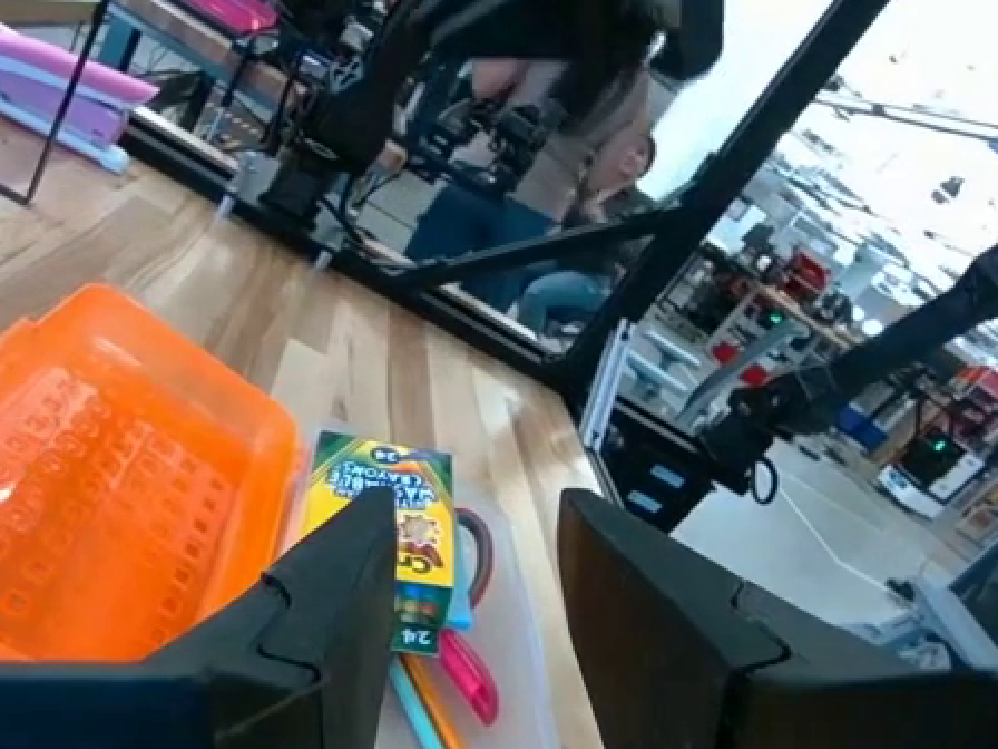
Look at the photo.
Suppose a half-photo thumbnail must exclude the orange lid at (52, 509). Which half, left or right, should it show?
Right
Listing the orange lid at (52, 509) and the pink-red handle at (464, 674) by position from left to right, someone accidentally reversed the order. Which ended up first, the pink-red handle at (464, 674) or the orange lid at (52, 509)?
The pink-red handle
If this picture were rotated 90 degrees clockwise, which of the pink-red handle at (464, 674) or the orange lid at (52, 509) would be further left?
The pink-red handle
